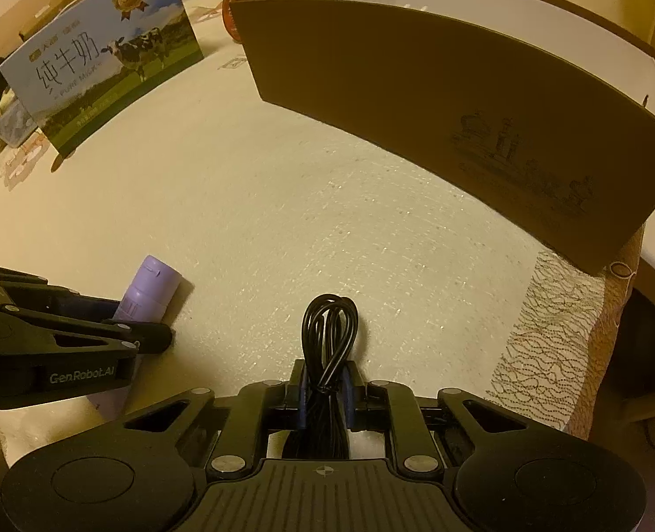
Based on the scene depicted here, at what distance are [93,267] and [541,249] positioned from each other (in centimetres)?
35.2

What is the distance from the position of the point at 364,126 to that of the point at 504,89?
127 millimetres

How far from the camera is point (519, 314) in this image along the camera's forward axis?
6.59 inches

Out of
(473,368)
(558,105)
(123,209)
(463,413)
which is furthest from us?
(123,209)

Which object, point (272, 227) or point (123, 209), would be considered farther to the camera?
point (123, 209)

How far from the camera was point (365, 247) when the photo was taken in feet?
0.671

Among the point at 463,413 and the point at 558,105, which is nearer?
the point at 463,413

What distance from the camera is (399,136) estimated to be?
223 millimetres

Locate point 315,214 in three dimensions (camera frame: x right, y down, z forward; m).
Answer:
(-0.008, -0.035, 0.223)

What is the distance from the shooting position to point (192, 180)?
0.866ft

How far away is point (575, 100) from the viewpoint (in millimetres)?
105

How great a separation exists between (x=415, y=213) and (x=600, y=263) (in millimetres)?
130

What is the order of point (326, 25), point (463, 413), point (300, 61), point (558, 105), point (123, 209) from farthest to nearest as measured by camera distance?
point (123, 209)
point (300, 61)
point (326, 25)
point (558, 105)
point (463, 413)

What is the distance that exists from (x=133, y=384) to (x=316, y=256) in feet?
0.485

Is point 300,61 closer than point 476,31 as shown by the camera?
No

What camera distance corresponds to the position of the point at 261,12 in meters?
0.202

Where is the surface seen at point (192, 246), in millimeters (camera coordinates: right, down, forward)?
(-99, -15, 226)

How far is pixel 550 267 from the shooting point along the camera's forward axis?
0.178 m

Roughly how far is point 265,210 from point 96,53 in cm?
38.6

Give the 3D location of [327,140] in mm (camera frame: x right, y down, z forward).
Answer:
(0, -105, 262)

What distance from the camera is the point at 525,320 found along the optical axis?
6.49 inches

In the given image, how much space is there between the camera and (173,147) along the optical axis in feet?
0.981

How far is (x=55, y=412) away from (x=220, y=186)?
23.4 centimetres
